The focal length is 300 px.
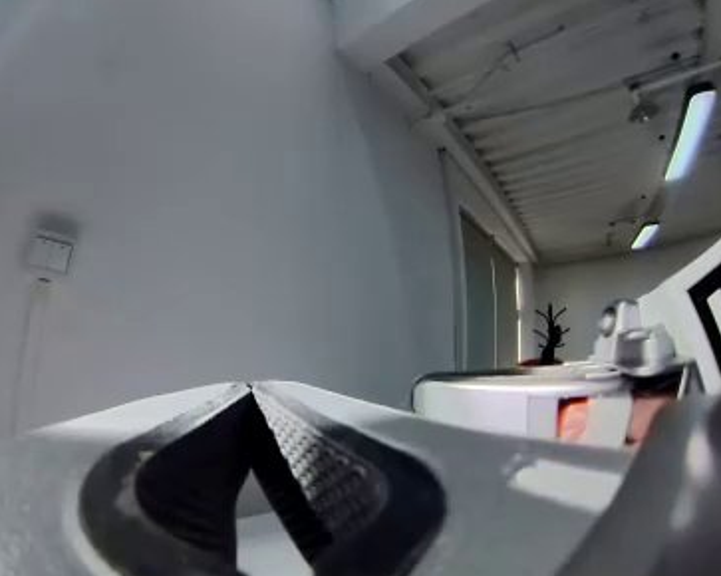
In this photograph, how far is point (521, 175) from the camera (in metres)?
2.910

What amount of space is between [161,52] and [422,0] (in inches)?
40.11

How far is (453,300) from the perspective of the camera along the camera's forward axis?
1.889 metres

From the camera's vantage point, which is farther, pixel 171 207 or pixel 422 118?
pixel 422 118

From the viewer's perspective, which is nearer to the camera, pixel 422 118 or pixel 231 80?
pixel 231 80

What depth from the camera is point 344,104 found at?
1135 millimetres

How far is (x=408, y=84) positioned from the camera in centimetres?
145.9

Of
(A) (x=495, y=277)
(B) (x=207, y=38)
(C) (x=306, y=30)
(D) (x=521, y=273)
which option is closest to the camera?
(B) (x=207, y=38)

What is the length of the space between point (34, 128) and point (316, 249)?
0.805 metres

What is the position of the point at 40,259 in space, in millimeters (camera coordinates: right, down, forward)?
(-532, -30, 318)

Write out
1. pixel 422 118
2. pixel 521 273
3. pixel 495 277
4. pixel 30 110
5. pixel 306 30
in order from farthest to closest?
1. pixel 521 273
2. pixel 495 277
3. pixel 422 118
4. pixel 306 30
5. pixel 30 110

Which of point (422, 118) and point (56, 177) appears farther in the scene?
point (422, 118)

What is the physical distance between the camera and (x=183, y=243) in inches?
22.51

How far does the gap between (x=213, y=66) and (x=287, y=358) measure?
86.3cm

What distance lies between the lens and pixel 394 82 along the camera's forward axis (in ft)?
4.607

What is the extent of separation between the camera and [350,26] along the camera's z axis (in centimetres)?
109.5

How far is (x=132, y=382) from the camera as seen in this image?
470mm

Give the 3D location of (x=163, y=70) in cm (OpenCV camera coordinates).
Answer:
(-45.5, -55.0, 51.3)

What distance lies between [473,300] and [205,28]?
9.211 ft

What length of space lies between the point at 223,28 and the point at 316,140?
1.614 ft

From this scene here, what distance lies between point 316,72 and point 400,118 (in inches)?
27.51

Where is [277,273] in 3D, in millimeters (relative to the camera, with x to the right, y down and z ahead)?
(-220, -38, 786)

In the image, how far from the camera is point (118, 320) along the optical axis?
1.486ft
